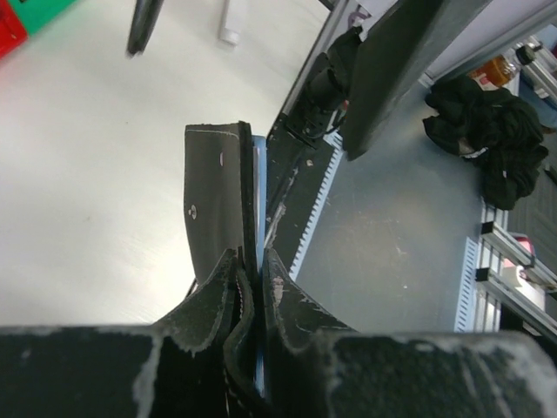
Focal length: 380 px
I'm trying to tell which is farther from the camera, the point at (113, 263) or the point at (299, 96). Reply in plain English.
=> Ranking the point at (113, 263) and the point at (299, 96) by depth, the farther comes out as the point at (299, 96).
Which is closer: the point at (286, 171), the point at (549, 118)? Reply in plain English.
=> Out of the point at (286, 171) and the point at (549, 118), closest to the camera is the point at (286, 171).
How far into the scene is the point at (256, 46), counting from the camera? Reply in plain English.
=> The depth of the point at (256, 46) is 62.0 centimeters.
